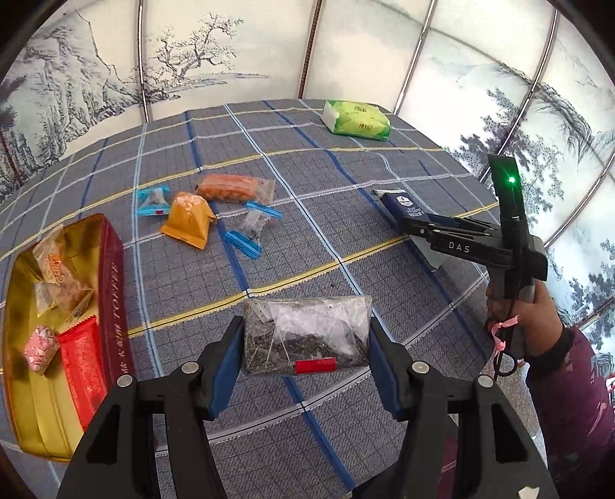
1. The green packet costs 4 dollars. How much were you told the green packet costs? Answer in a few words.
4 dollars
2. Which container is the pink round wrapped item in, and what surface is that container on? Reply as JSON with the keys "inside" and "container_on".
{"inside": "open box with a gold interior", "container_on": "table with a plaid cloth"}
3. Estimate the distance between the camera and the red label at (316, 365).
About 0.094 metres
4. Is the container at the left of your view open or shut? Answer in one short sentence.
It is open, with its contents visible.
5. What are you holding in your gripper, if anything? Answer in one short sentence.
I am holding a clear packet with grey-brown contents and a red label.
